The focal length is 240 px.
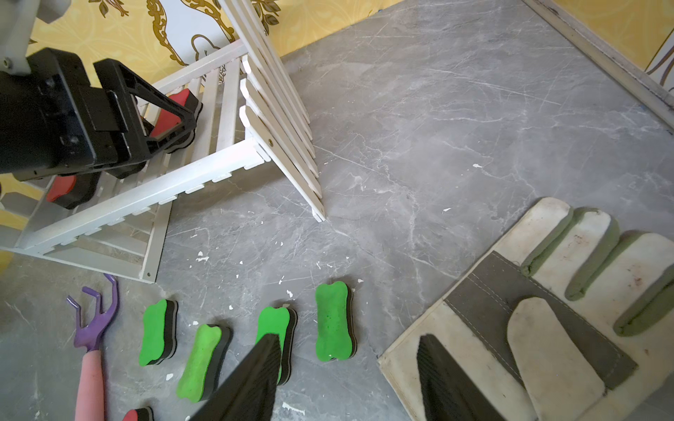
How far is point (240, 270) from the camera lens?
0.33 meters

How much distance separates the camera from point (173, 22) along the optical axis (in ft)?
1.67

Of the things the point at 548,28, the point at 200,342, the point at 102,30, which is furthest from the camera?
the point at 102,30

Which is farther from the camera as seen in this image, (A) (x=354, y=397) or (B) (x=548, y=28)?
(B) (x=548, y=28)

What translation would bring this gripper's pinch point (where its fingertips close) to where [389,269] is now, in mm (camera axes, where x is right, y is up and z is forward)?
(52, -11, 179)

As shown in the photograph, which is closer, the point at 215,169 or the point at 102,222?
the point at 215,169

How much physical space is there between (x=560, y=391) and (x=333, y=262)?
22.7 centimetres

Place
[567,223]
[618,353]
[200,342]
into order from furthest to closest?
[200,342] → [567,223] → [618,353]

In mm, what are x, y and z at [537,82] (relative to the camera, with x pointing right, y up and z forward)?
(266, 166, 325)

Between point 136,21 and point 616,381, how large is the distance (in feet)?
2.86

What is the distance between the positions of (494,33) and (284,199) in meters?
0.42

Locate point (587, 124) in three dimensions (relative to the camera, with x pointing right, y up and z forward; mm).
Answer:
(289, 98, 281)

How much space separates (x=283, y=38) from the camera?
1.853ft

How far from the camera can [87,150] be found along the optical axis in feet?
0.51

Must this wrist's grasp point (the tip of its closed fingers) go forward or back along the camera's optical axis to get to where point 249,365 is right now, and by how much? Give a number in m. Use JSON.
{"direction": "back", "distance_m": 0.023}

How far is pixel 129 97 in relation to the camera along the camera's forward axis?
172 mm

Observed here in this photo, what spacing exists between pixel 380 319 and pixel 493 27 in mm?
470

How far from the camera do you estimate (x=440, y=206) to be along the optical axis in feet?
0.95

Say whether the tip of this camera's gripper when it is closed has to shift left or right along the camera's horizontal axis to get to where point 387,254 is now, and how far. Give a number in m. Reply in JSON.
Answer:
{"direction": "right", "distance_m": 0.051}

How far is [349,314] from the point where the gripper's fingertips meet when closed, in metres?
0.17

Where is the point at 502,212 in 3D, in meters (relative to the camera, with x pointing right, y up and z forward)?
(0.178, 0.000, 0.265)

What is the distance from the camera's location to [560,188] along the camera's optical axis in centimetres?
25.9

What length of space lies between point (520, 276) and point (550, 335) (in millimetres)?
49

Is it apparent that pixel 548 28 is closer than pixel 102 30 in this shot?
Yes

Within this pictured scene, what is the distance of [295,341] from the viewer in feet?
0.88

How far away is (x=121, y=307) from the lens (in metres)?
0.36

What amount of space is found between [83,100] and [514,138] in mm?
410
